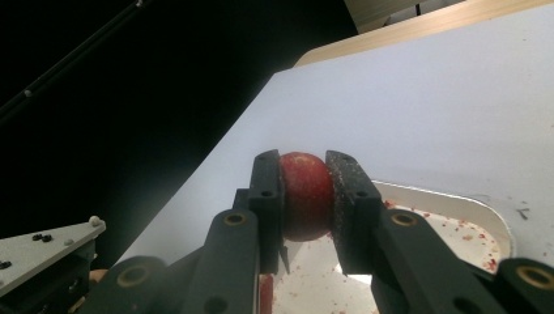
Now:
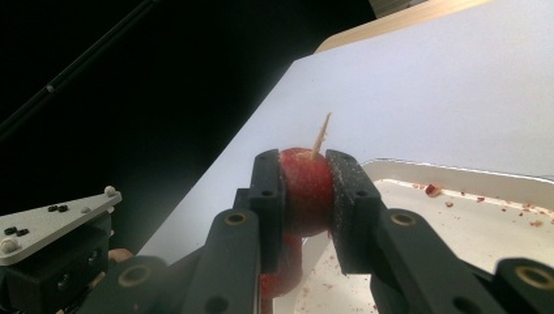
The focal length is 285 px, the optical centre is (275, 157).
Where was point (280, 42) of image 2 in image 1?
[263, 51]
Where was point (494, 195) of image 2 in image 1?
[437, 212]
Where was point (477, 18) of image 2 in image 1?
[436, 46]
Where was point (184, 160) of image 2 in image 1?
[167, 166]
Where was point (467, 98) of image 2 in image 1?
[422, 121]
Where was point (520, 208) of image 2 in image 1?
[456, 224]
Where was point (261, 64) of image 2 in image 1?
[245, 73]
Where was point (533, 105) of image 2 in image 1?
[474, 130]
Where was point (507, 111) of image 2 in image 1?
[454, 135]
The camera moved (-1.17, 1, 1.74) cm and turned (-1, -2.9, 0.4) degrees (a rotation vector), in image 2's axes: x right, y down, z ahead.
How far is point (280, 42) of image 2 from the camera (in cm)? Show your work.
Match in image 1: (263, 51)
Lens distortion: small
Corrected for the turn = (263, 51) rotated by (1, 2.9, -0.4) degrees = (277, 45)
Shift in x = 277 - 280 = -3 px, too small to triangulate
Depth ~ 116.8 cm
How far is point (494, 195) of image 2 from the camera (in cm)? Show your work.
Match in image 1: (437, 212)
Lens distortion: small
Corrected for the turn = (437, 212) rotated by (1, 2.9, -0.4) degrees = (456, 207)
Shift in x = 456 - 494 = -38 px
Pixels from centre = 456 - 275 = 181 px
Depth = (focal length * move right - pixels from centre * move ahead) / shift = (285 * (-1.17) - 181 * 1.74) / (-38) = (-333.45 - 314.94) / (-38) = -648.39 / (-38) = 17.1 cm
